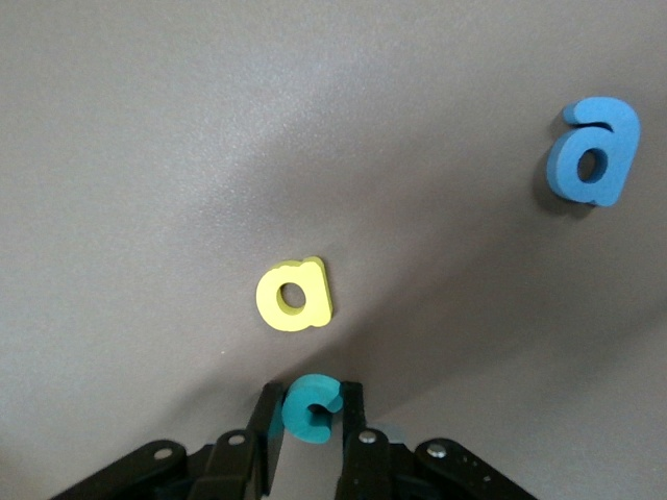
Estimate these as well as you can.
| the spot at pixel [361, 115] depth value (m) | 0.137 |
| depth reading for the spot at pixel [567, 217] (m) | 0.142 |
| the spot at pixel [143, 81] depth (from camera) (m) | 0.136 |
| the spot at pixel [91, 298] camera distance (m) | 0.152 |
| Distance (the spot at pixel [143, 81], the spot at pixel [20, 239]) (m) | 0.075 |
| 3D dist the spot at pixel [91, 298] to the spot at pixel [361, 115] (m) | 0.121 |
